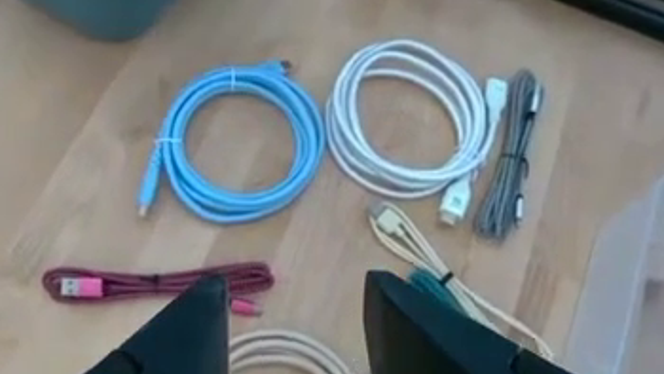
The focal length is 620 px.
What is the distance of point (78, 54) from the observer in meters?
0.512

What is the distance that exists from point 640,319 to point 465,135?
0.197 m

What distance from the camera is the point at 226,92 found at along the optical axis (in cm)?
51.9

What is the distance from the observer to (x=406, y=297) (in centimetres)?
9.6

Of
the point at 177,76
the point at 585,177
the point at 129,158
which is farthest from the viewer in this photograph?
the point at 585,177

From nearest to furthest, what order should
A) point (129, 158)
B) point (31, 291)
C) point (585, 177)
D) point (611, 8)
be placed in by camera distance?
1. point (31, 291)
2. point (129, 158)
3. point (585, 177)
4. point (611, 8)

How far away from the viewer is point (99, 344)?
42.2 cm

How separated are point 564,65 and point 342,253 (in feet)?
0.966

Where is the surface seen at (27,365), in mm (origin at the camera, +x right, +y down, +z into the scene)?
(-214, 126, 405)

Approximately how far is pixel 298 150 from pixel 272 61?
0.088 metres

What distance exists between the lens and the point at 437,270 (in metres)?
0.498

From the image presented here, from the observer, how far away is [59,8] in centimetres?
47.7

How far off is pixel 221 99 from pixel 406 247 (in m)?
0.198

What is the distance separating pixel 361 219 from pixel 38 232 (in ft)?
0.835

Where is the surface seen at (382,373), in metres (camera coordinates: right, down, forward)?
(0.007, 0.029, 0.097)

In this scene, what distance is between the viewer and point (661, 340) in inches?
20.43

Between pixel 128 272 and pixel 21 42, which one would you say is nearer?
pixel 128 272

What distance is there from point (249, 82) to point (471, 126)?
0.194m

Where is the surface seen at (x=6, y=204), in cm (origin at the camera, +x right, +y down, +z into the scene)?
(-25.4, 1.3, 44.7)

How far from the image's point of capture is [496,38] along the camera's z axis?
612 mm

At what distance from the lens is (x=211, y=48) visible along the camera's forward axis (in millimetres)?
542

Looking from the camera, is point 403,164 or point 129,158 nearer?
point 129,158
